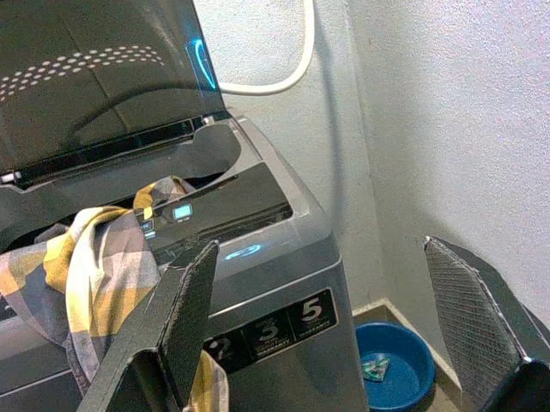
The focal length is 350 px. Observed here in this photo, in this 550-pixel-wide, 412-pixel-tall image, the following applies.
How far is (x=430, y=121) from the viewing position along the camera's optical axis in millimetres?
615

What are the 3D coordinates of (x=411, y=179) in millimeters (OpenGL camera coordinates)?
(278, 55, -736)

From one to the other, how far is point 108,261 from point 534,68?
50.1cm

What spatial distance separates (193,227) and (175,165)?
1.041 feet

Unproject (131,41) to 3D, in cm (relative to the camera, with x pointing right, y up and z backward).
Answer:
(-23.3, 25.8, -54.1)

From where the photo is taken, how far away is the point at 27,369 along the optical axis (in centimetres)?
26.2

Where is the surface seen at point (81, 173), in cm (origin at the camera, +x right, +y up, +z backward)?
(-32.9, 5.3, -56.9)

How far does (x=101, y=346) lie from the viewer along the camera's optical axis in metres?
0.248

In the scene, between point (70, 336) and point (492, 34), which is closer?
point (70, 336)

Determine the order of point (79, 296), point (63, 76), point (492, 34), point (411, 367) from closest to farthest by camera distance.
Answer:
point (79, 296) < point (492, 34) < point (63, 76) < point (411, 367)

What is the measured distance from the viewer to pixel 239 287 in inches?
11.28

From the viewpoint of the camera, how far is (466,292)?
0.086 metres

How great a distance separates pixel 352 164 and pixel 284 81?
34.3cm

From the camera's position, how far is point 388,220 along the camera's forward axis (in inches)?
34.86

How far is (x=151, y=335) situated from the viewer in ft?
0.233

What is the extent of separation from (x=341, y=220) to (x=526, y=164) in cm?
51.8

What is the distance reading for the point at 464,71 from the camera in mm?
508

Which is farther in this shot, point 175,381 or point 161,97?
point 161,97

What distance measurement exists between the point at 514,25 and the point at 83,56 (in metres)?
0.597

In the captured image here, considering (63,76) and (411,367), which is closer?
(63,76)

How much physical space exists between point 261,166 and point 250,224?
0.096 m

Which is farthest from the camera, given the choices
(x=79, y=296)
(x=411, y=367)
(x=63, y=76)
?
(x=411, y=367)

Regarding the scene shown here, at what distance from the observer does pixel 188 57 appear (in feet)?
1.864
